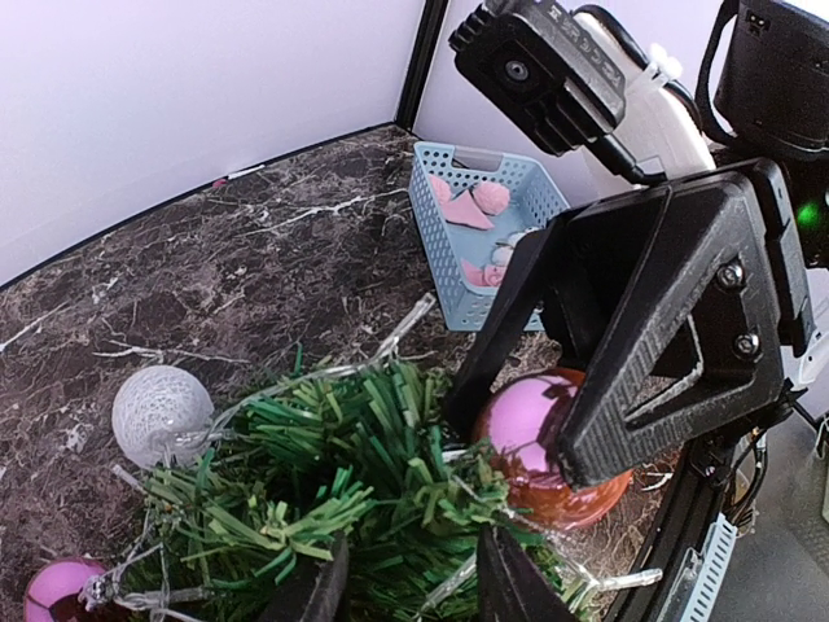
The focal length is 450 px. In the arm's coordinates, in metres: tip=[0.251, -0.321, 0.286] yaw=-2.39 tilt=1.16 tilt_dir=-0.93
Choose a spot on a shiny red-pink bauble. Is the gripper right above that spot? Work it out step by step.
Shiny red-pink bauble: at (529, 436)
Going straight down, the gripper lands at: (406, 554)
Offset right in the picture ≈ 0.028 m
Offset up in the picture ≈ 0.026 m
Picture right, in the arm's axes = (cos(yaw), sin(yaw)) = (cos(-2.39), sin(-2.39)) = (-0.731, -0.683)
Picture up, in the arm's axes = (-sin(yaw), cos(yaw)) = (0.683, -0.731)
Move = offset right × picture right + offset up × picture up = 0.028 × (-0.731, -0.683) + 0.026 × (0.683, -0.731) = (-0.003, -0.038) m
Target = tip + move = (0.251, -0.321) + (-0.003, -0.038) = (0.248, -0.359) m
Length of the move = √((-0.003)² + (-0.038)²) = 0.038 m
Lined up (within 0.02 m)? 0.038 ≥ 0.02, so no
